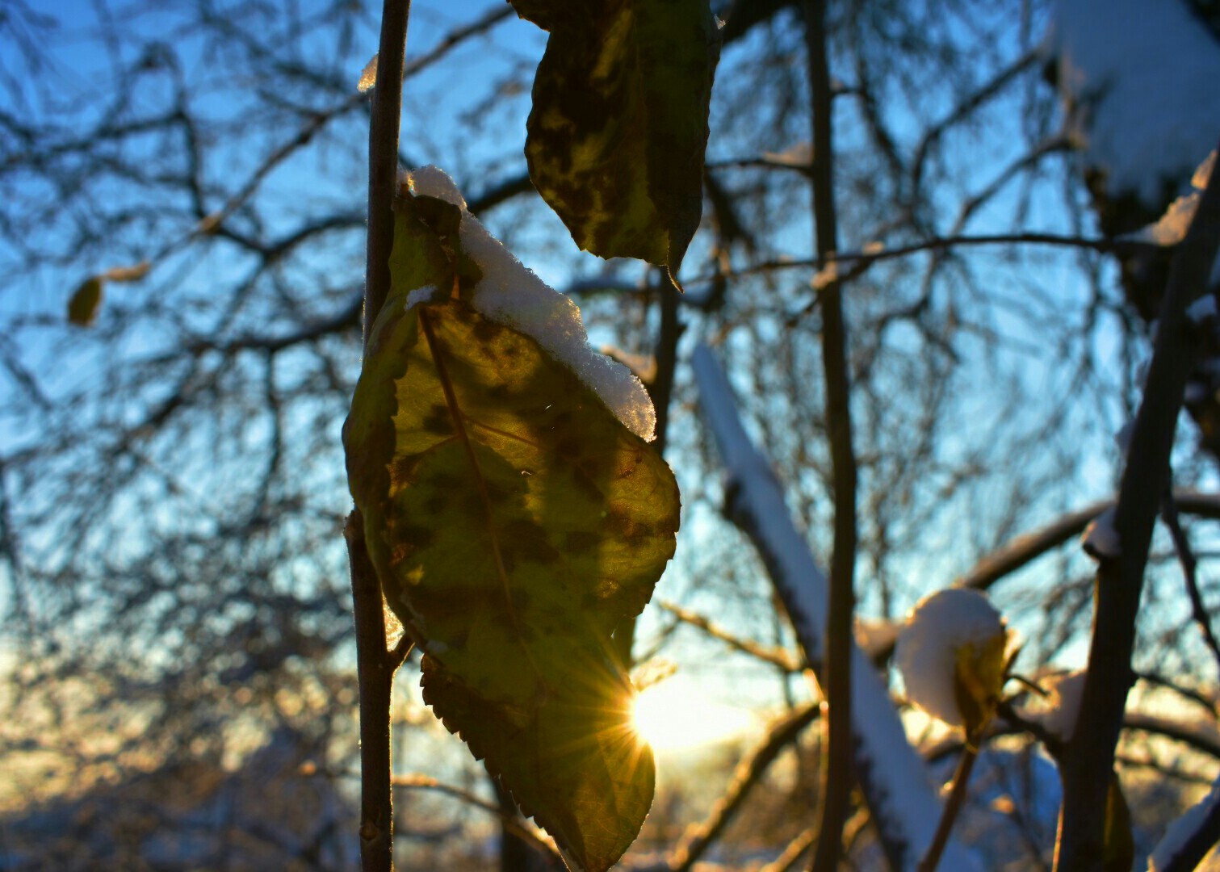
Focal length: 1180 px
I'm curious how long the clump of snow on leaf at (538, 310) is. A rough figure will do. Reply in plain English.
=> The true length of the clump of snow on leaf at (538, 310), not its pixel size, is 0.05 metres.
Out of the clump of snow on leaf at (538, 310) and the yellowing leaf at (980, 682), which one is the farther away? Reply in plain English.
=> Of the clump of snow on leaf at (538, 310) and the yellowing leaf at (980, 682), the one farther from the camera is the yellowing leaf.
